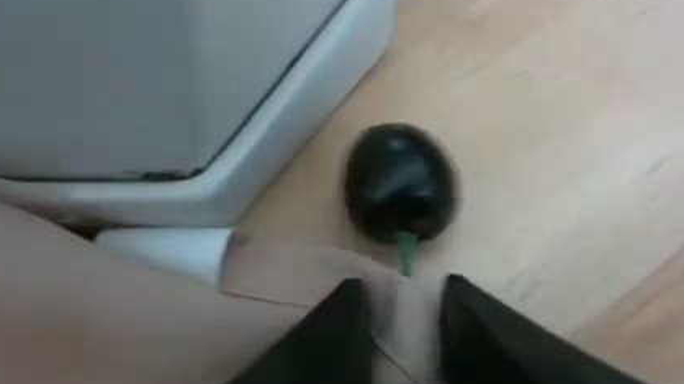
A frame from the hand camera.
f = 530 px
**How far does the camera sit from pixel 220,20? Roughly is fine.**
8cm

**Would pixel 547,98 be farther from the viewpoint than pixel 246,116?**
Yes

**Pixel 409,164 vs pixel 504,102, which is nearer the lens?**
Pixel 409,164

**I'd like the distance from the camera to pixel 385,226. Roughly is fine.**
11cm

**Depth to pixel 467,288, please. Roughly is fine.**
10cm

